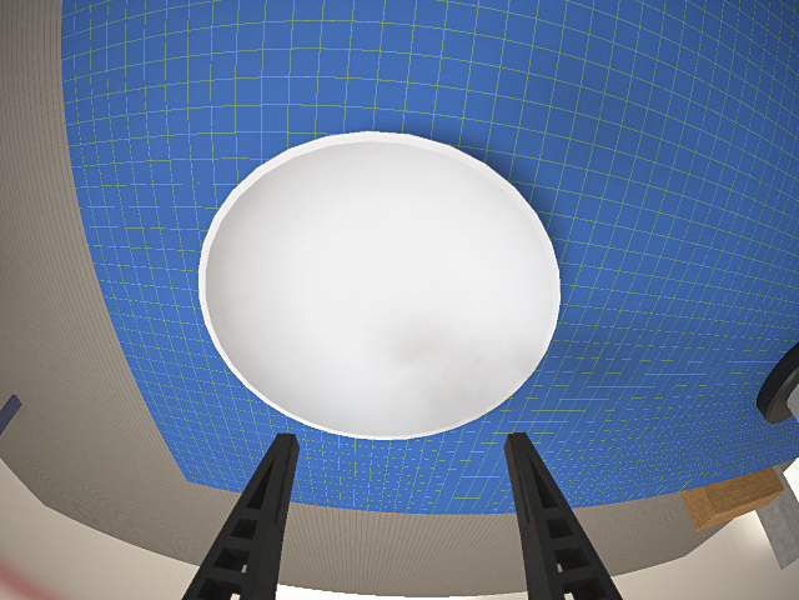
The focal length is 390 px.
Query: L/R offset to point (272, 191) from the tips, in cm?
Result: That's 4.6 cm to the left.
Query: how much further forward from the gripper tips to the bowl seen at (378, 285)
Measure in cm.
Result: 7.3 cm.
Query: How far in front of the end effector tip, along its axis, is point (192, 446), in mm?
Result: 74 mm or so.
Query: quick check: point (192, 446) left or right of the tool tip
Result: left
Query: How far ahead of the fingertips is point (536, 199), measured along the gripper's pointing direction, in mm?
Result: I'd say 78 mm.
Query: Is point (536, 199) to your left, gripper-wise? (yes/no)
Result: No
